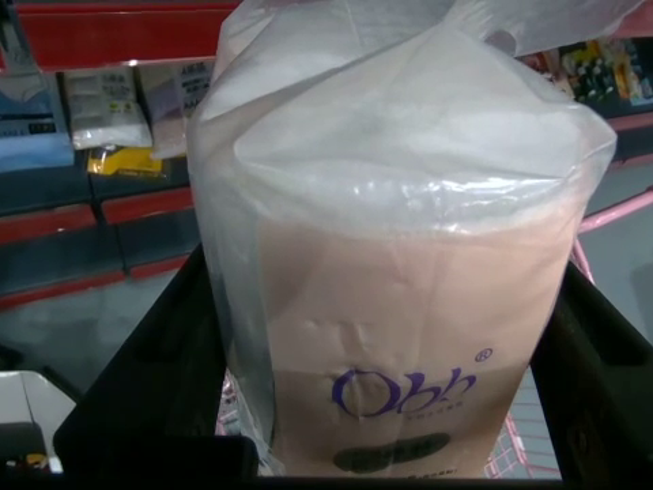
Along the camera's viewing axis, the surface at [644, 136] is 1.465 m out.
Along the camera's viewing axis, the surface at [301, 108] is 0.073 m out.
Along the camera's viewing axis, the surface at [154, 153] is 0.690 m out.
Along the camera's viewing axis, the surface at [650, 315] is 1.633 m out.
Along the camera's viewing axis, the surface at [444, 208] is 0.068 m out.
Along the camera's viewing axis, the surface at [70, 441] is 0.064 m out.
